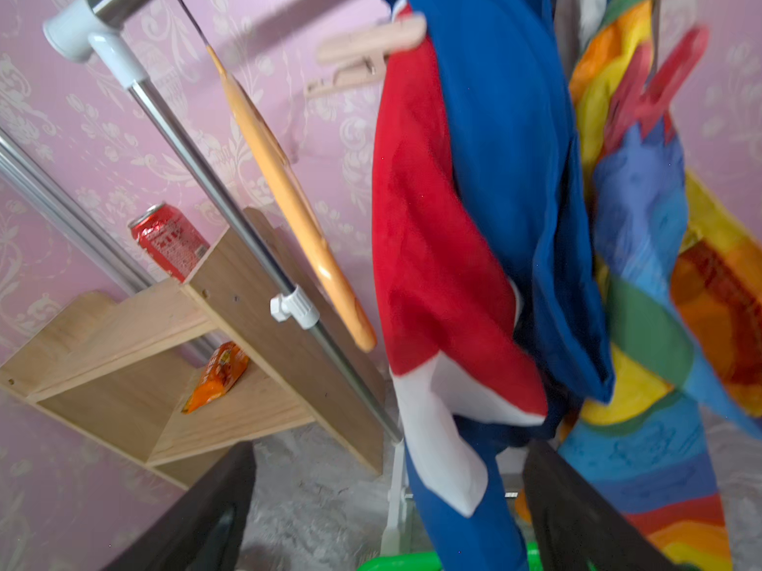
To slip past the red clothespin near (637, 105) without contact, should the gripper travel along the right or left part of the frame? Return JSON.
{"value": "left"}
Suppose the beige clothespin near (363, 48) is to be moved into the red clothespin near (637, 105)'s column of the photo. Is the needed shift toward the left? Return JSON.
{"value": "no"}
